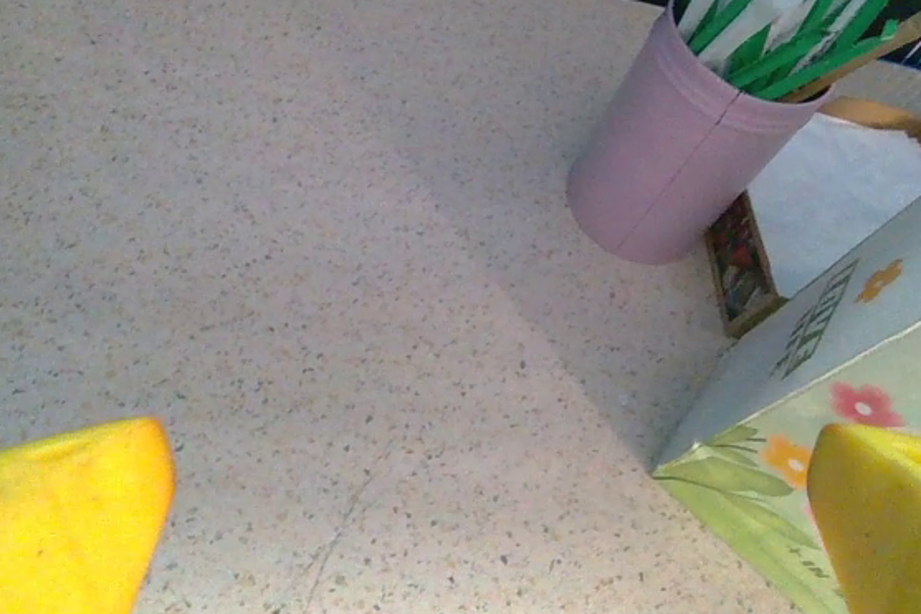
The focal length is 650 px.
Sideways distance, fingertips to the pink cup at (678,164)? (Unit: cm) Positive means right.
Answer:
11
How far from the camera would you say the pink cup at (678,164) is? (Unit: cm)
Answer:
37
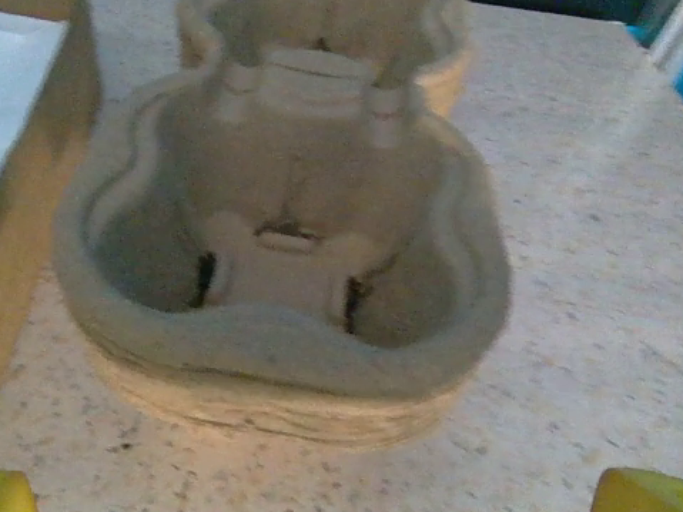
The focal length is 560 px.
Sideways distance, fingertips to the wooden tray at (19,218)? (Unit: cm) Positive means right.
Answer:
-9
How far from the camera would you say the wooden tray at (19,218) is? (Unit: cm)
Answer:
17
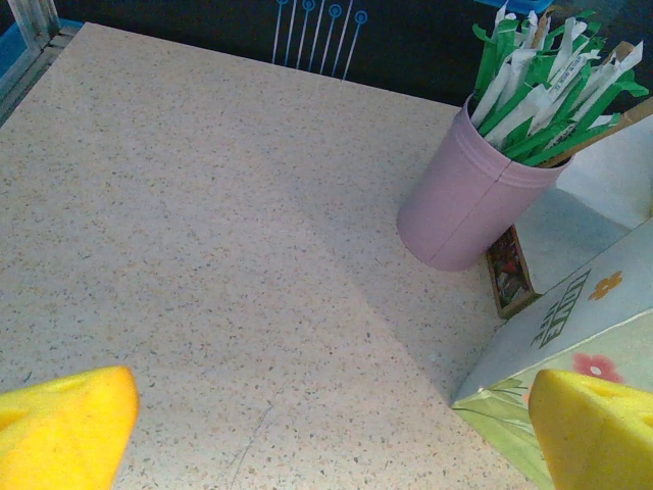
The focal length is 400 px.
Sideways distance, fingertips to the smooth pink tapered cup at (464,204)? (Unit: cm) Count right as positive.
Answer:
12
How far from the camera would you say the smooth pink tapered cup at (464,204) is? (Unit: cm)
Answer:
36
